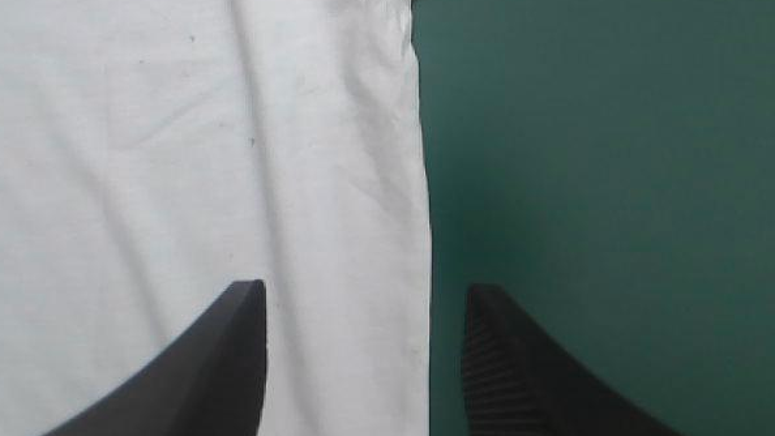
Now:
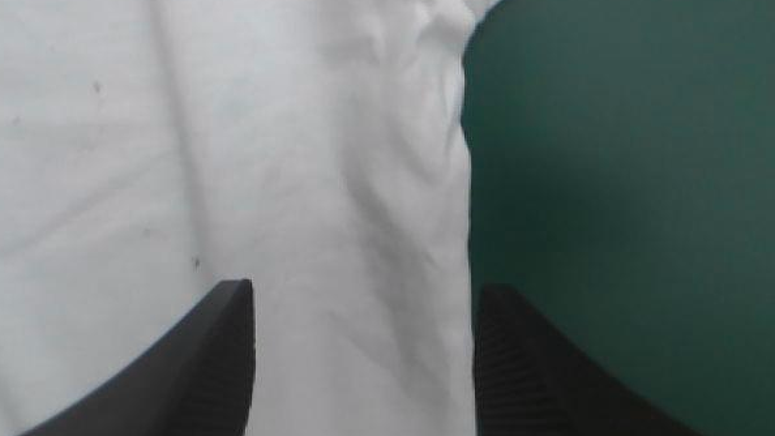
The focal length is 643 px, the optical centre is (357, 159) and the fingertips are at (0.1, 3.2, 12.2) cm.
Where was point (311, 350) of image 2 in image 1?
[326, 191]
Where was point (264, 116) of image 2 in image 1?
[295, 46]
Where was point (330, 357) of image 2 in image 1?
[338, 194]
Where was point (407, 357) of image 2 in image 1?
[385, 185]
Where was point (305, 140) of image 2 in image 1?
[320, 60]
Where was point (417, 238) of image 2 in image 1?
[388, 108]
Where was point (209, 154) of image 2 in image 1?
[262, 68]
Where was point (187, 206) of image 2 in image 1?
[247, 107]
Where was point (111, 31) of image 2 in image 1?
[202, 4]
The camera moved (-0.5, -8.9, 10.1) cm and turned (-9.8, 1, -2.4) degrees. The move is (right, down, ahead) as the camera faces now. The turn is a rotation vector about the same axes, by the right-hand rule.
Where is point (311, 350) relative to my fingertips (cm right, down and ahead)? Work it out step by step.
In image 1: (326, 191)
Lens distortion: small
Corrected for the turn = (326, 191) rotated by (9.8, -1, 2.4) degrees = (315, 79)
Parallax in y = 79 - 350 = -271 px
Pixels from centre = 79 - 159 = -80 px
Depth = (focal length * move down - pixels from centre * move ahead) / parallax = (643 * (-8.9) - (-80) * 10.1) / (-271) = (-5722.7 - (-808)) / (-271) = -4914.7 / (-271) = 18.1 cm
Right of the camera = (x - centre x) * depth / focal length = (311 - 357) * 18.1 / 643 = -1.3 cm
Down from the camera = (y - centre y) * depth / focal length = (350 - 159) * 18.1 / 643 = 5.4 cm
From the fingertips = (right, down, depth) - fingertips = (-1.3, 5.4, 18.1) - (0.1, 3.2, 12.2) = (-1.4, 2.2, 5.9) cm
If I closed now, would that point be between the fingertips? no
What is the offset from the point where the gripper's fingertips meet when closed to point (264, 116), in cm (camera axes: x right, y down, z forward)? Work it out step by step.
In image 1: (295, 46)
Lens distortion: small
Corrected for the turn = (295, 46) rotated by (9.8, -1, 2.4) degrees = (288, -75)
Parallax in y = -75 - 116 = -191 px
Pixels from centre = -75 - 159 = -234 px
Depth = (focal length * move down - pixels from centre * move ahead) / parallax = (643 * (-8.9) - (-234) * 10.1) / (-191) = (-5722.7 - (-2363.4)) / (-191) = -3359.3 / (-191) = 17.6 cm
Right of the camera = (x - centre x) * depth / focal length = (264 - 357) * 17.6 / 643 = -2.5 cm
Down from the camera = (y - centre y) * depth / focal length = (116 - 159) * 17.6 / 643 = -1.2 cm
From the fingertips = (right, down, depth) - fingertips = (-2.5, -1.2, 17.6) - (0.1, 3.2, 12.2) = (-2.6, -4.4, 5.4) cm
If I closed now, would that point be between the fingertips? no
